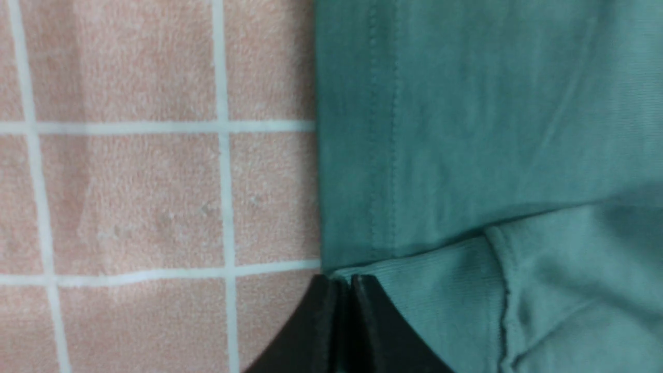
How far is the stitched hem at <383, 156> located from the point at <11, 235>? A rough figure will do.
approx 10 centimeters
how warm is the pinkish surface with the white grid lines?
Can't tell its temperature from a photo.
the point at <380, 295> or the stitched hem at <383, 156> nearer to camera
The point at <380, 295>.
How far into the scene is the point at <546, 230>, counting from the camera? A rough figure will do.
I'd estimate 14 centimeters.
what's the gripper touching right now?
the green cloth
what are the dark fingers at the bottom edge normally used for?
They're used for grasping and picking things up.
